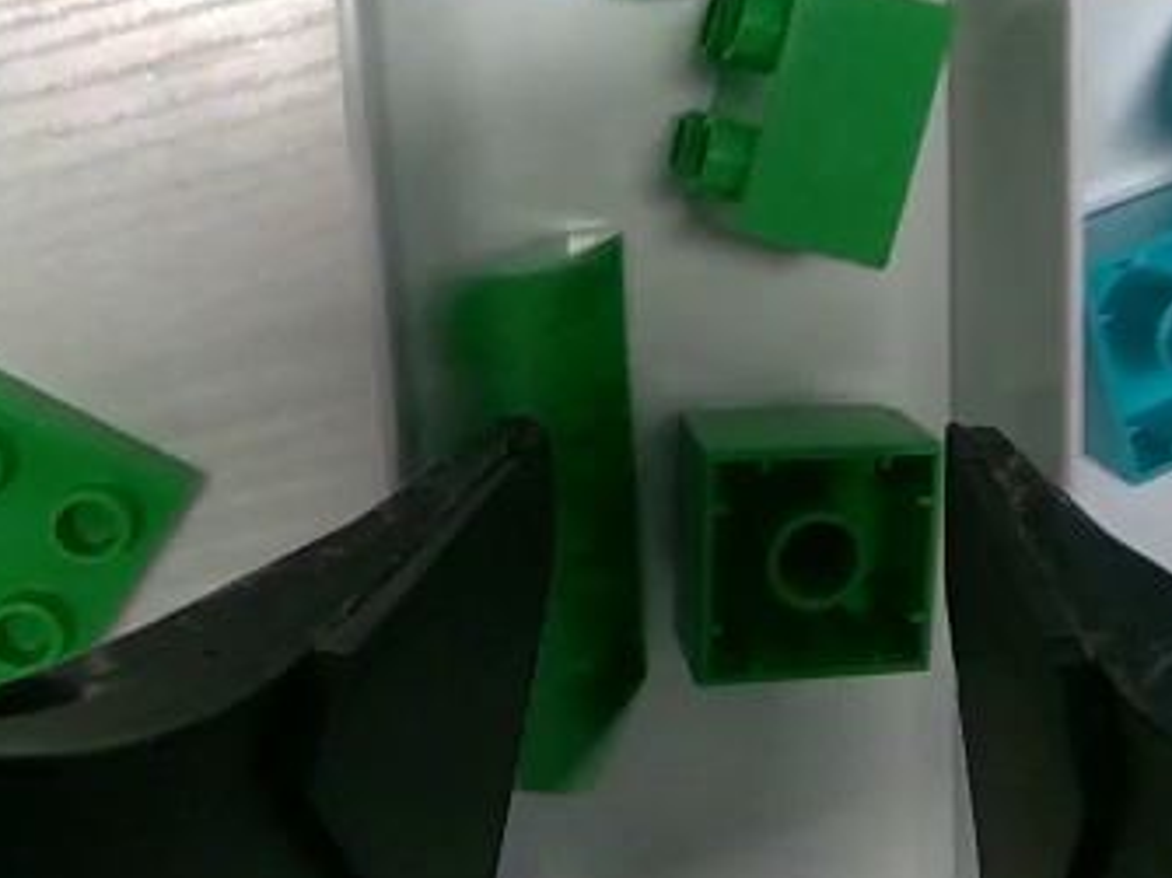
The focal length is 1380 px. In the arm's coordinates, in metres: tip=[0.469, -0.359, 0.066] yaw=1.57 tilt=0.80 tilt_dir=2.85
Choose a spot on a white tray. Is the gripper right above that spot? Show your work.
White tray: at (753, 865)
Going straight down, the gripper lands at: (669, 384)
Error right in the picture ≈ 0.012 m
Error up in the picture ≈ -0.075 m
Picture right, in the arm's axes = (cos(yaw), sin(yaw)) = (cos(1.57), sin(1.57)) = (0.001, 1.000)
Picture up, in the arm's axes = (-sin(yaw), cos(yaw)) = (-1.000, 0.001)
Move = error right × picture right + error up × picture up = 0.012 × (0.001, 1.000) + (-0.075) × (-1.000, 0.001) = (0.075, 0.012) m
New position = tip + move = (0.469, -0.359) + (0.075, 0.012) = (0.544, -0.347) m
Length of the move = √(0.075² + 0.012²) = 0.076 m
Lined up (within 0.02 m)? 0.076 ≥ 0.02, so no
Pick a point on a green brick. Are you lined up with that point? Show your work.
Green brick: at (806, 505)
Going straight down, the gripper lands at: (669, 384)
Error right in the picture ≈ 0.014 m
Error up in the picture ≈ -0.013 m
Picture right, in the arm's axes = (cos(yaw), sin(yaw)) = (cos(1.57), sin(1.57)) = (0.001, 1.000)
Picture up, in the arm's axes = (-sin(yaw), cos(yaw)) = (-1.000, 0.001)
Move = error right × picture right + error up × picture up = 0.014 × (0.001, 1.000) + (-0.013) × (-1.000, 0.001) = (0.013, 0.014) m
New position = tip + move = (0.469, -0.359) + (0.013, 0.014) = (0.482, -0.345) m
Length of the move = √(0.013² + 0.014²) = 0.019 m
Lined up (within 0.02 m)? 0.019 < 0.02, so yes
